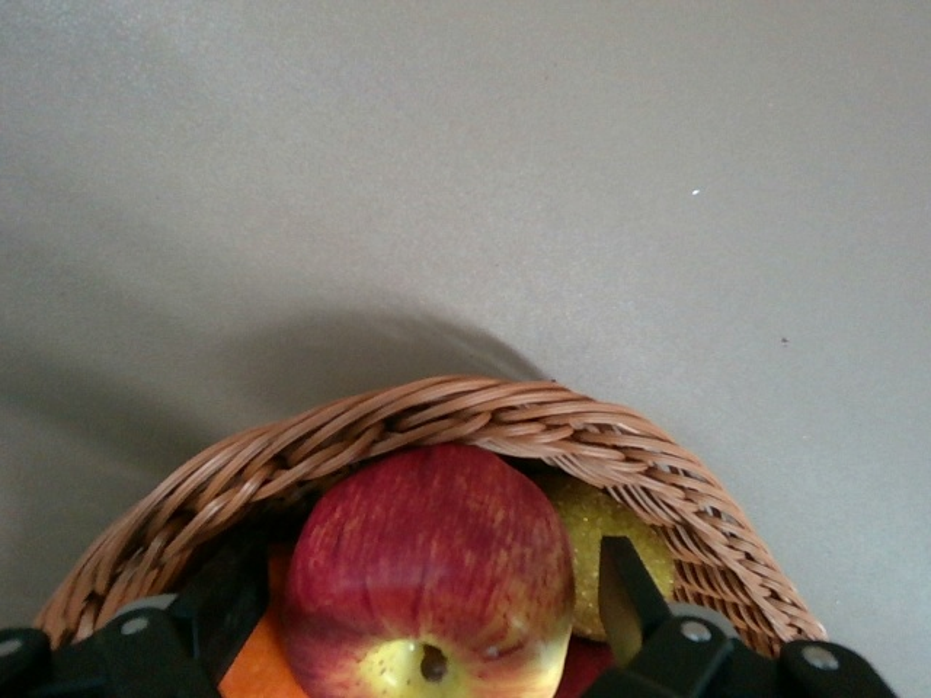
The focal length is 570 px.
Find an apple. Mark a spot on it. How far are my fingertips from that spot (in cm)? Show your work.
Where the fingertips would meet: at (434, 568), depth: about 16.4 cm
Apple: at (431, 588), depth: about 11.5 cm
Ahead = object depth - fingertip depth = 11.5 - 16.4 = -4.9 cm
Right of the fingertips: about 0.2 cm
Down from the fingertips: about -1.4 cm
Total distance = sqrt(ahead^2 + right^2 + down^2) = sqrt((-4.9)^2 + 0.2^2 + (-1.4)^2) = 5.1 cm
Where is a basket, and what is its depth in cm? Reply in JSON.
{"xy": [264, 473], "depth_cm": 13.9}
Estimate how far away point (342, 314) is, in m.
0.20
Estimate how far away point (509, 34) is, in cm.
18.8
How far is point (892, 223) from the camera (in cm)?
24.7
